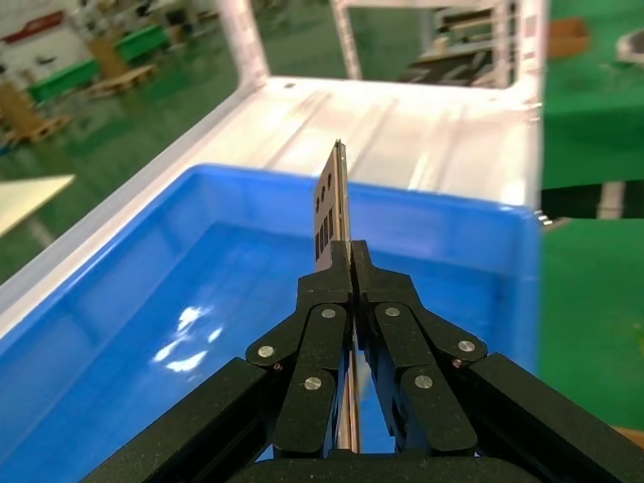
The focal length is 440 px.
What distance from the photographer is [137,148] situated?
10.920 ft

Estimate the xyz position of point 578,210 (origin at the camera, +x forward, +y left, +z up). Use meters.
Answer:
(1.342, -0.788, 0.094)

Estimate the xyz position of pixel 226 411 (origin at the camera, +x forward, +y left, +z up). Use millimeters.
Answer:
(86, 19, -33)

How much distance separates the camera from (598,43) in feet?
4.641

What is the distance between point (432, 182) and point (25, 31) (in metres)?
4.771

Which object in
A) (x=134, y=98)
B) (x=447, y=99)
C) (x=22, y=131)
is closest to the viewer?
(x=447, y=99)

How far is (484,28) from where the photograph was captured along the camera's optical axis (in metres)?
2.286

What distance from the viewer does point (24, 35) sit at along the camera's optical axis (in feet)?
12.925

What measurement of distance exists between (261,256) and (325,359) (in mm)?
362

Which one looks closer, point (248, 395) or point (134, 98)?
point (248, 395)

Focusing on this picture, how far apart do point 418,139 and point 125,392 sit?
48.6 cm

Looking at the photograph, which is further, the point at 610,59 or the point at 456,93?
the point at 610,59

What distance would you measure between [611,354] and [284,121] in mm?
595

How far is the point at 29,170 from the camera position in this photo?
3.447 metres

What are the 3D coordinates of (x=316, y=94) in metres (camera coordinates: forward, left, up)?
(0.770, 0.010, 0.258)

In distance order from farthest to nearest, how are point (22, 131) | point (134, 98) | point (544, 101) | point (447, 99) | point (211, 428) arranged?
point (134, 98), point (22, 131), point (544, 101), point (447, 99), point (211, 428)

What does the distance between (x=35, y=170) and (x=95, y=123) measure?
30.30 inches

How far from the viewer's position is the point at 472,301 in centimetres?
38.1

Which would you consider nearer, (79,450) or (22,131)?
(79,450)

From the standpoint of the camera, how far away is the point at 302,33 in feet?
14.457

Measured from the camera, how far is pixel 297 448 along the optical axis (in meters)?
0.075

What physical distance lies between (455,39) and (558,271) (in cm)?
186.6

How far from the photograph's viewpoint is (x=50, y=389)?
1.120ft
